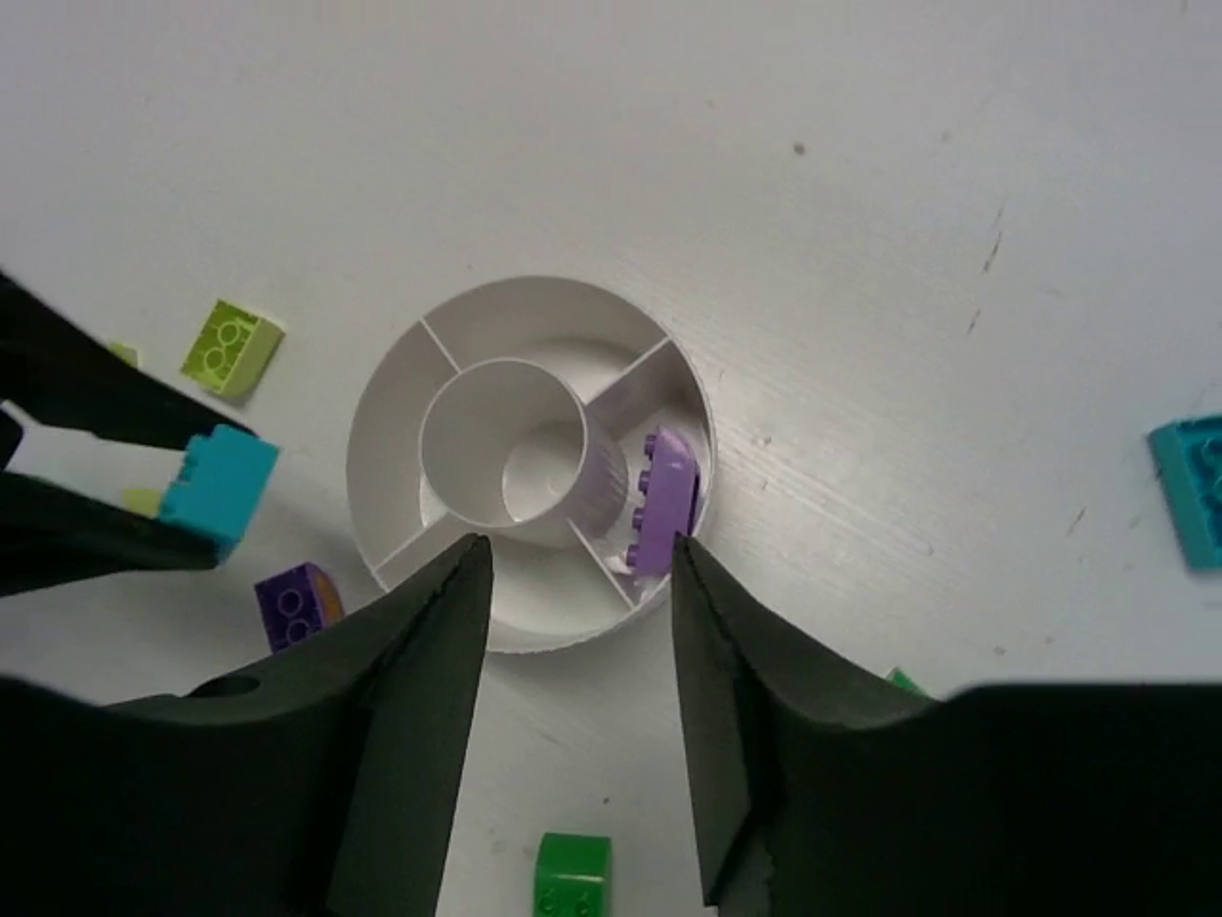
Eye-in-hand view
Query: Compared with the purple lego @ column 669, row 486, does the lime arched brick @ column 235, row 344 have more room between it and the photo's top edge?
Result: No
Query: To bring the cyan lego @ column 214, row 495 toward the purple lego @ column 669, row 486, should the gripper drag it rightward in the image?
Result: Yes
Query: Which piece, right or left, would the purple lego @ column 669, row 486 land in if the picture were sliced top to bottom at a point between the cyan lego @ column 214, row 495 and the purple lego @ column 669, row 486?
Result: Right
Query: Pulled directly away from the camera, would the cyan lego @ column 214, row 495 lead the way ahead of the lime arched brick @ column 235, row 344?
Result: No
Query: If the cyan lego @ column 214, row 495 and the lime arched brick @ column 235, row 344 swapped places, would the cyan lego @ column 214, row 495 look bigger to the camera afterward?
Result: No
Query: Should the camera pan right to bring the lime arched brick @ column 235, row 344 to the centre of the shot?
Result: No
